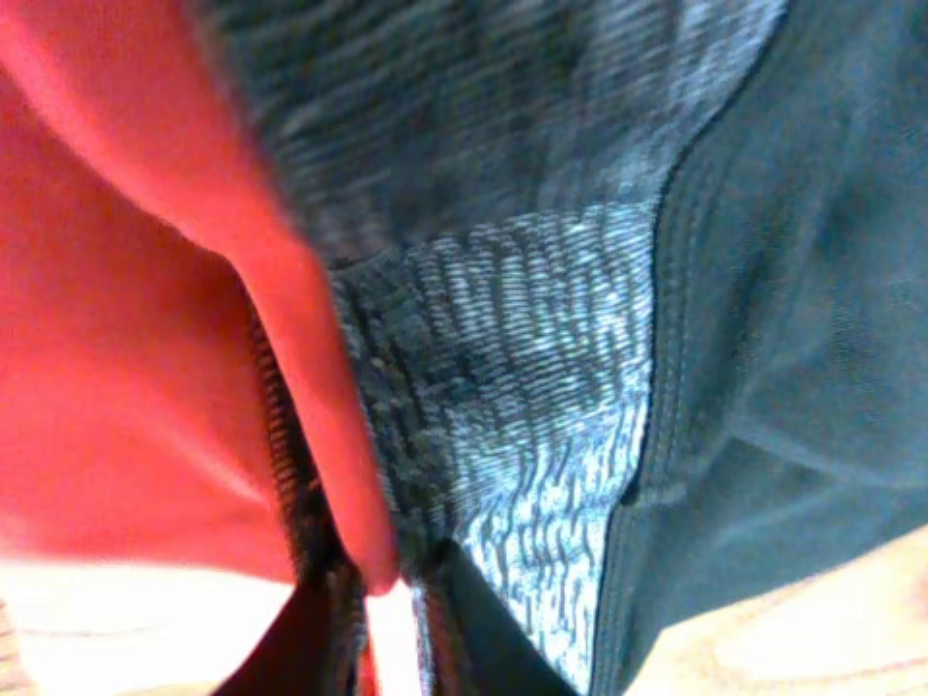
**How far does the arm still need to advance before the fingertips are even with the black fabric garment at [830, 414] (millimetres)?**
58 millimetres.

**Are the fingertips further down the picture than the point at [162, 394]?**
Yes.

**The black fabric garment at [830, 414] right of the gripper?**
Yes.

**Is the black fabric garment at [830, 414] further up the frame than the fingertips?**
Yes.

